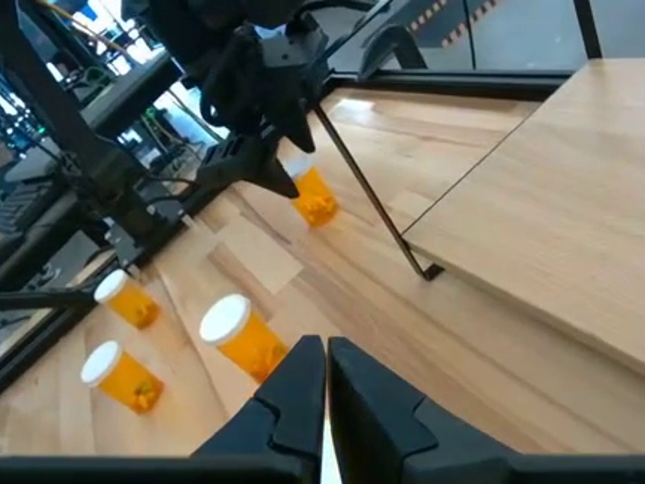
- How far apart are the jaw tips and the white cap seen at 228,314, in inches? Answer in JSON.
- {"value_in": 10.4}
